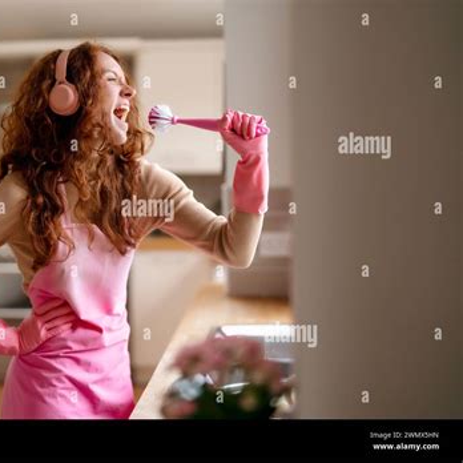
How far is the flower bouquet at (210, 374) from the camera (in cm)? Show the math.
Edge pixels: (165, 391), (290, 391)
True size ~ 18.3 cm
Apparent size = 290 - 165 = 125 px
Focal length ~ 700 px
Depth = focal length * true size / apparent size = 700 * 18.3 / 125 = 102.5 cm
